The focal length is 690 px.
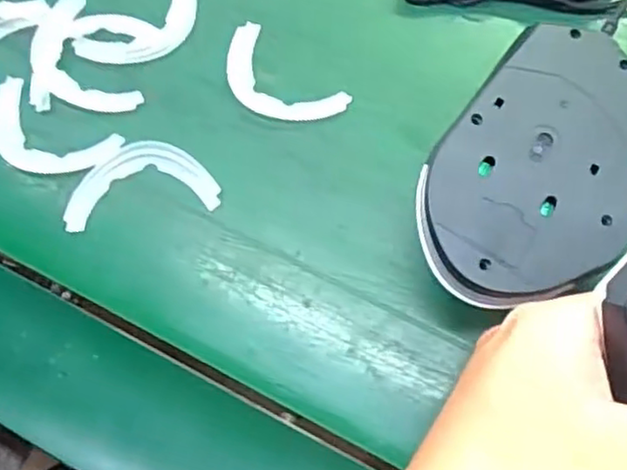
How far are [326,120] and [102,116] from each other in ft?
0.334

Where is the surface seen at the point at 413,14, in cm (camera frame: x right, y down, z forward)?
(4.8, -10.5, 32.6)

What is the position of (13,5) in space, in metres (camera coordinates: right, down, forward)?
(-0.146, -0.112, 0.352)

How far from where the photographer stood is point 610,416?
0.181 metres

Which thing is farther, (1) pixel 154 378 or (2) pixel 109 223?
(2) pixel 109 223

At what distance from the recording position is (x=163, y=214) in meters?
0.299

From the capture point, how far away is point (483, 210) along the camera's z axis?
0.238 meters

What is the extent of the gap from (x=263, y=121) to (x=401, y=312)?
0.349 ft

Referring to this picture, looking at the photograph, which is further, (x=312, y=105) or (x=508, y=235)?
(x=312, y=105)

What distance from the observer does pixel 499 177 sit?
0.242 meters

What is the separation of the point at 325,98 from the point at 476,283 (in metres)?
0.124

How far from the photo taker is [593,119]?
25.0 cm

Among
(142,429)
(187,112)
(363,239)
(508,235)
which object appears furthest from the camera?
(187,112)

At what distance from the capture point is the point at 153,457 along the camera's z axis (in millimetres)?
255

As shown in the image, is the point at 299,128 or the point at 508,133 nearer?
the point at 508,133

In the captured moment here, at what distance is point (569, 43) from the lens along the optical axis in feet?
0.853

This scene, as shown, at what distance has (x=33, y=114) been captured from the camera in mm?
332

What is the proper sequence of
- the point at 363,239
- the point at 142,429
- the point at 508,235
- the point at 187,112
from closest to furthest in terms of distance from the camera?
the point at 508,235, the point at 142,429, the point at 363,239, the point at 187,112

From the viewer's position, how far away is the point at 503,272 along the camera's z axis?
0.231m

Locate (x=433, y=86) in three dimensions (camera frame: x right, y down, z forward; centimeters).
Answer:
(5.4, -6.7, 31.0)

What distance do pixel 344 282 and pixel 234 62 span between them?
0.390 feet

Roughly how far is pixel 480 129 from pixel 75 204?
17.5cm

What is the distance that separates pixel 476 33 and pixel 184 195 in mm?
152
